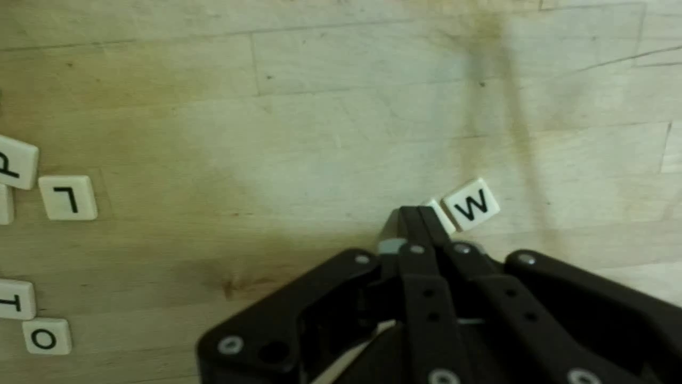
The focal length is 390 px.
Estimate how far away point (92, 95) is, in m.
0.15
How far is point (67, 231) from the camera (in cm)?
17.0
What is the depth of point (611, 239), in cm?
18.4
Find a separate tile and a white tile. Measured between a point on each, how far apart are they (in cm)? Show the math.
Separate tile: at (17, 152), depth ≈ 15.4 cm
White tile: at (67, 192), depth ≈ 16.0 cm
Difference across the image ≈ 2.2 cm
Depth difference = 16.0 − 15.4 = 0.6 cm
Straight-line distance = √(difference across the image² + depth difference²) = √(2.2² + 0.6²) = 2.3 cm
